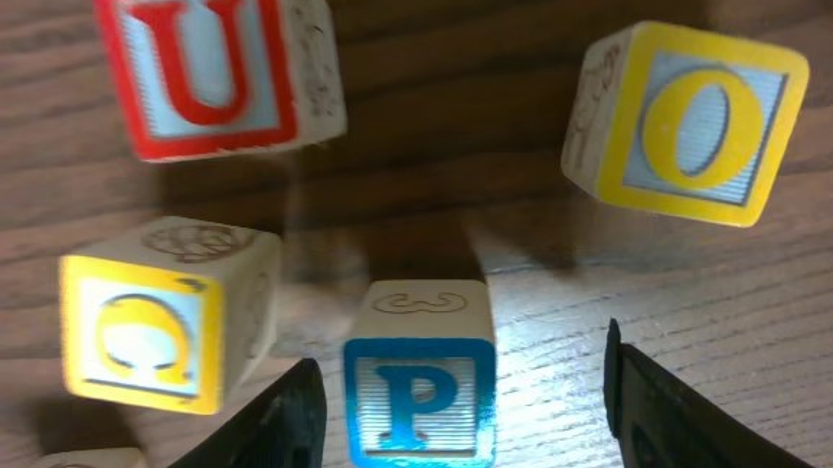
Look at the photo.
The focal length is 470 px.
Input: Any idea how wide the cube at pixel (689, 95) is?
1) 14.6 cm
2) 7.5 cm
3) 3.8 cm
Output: 3)
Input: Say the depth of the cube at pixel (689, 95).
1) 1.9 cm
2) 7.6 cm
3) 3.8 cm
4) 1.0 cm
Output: 2)
